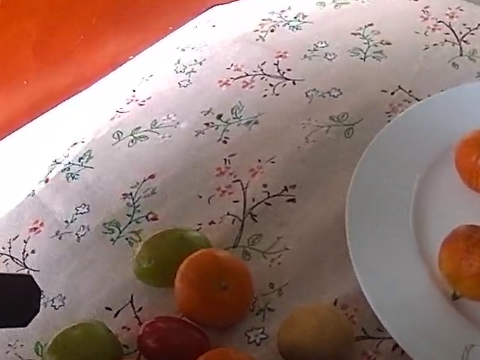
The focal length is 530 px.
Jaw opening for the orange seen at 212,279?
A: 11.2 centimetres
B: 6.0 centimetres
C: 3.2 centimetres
C
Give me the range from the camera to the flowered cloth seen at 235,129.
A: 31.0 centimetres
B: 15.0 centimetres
A
